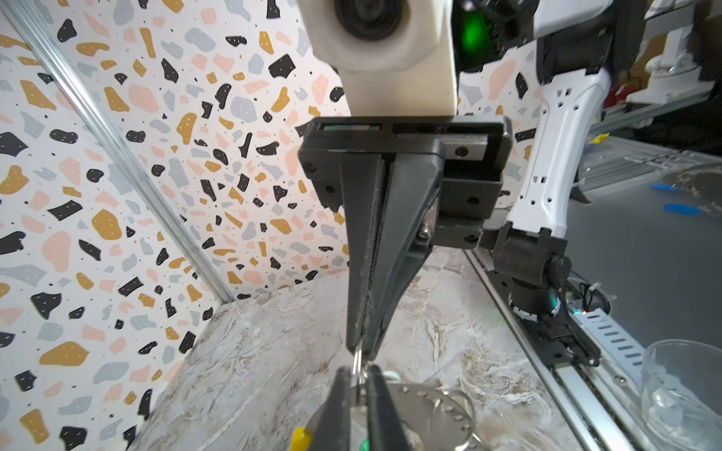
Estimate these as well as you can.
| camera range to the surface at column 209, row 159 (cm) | 64.9 |
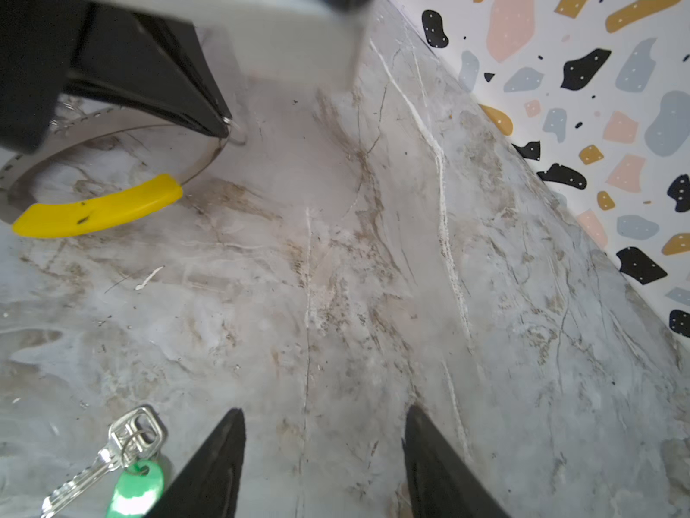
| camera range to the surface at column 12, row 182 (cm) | 15.1 |
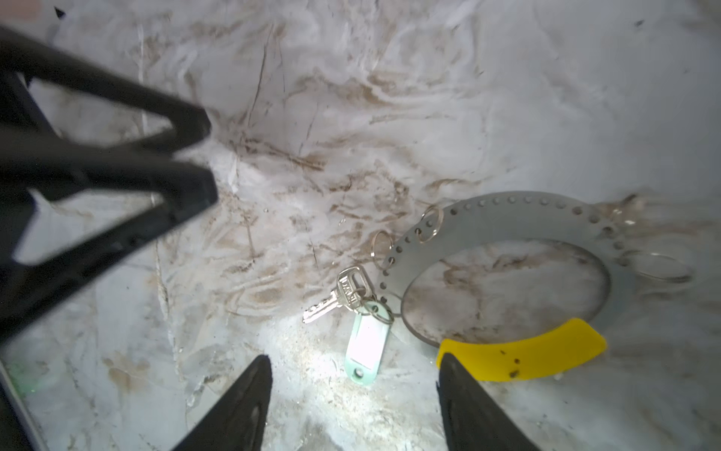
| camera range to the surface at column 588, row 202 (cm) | 13.9 |
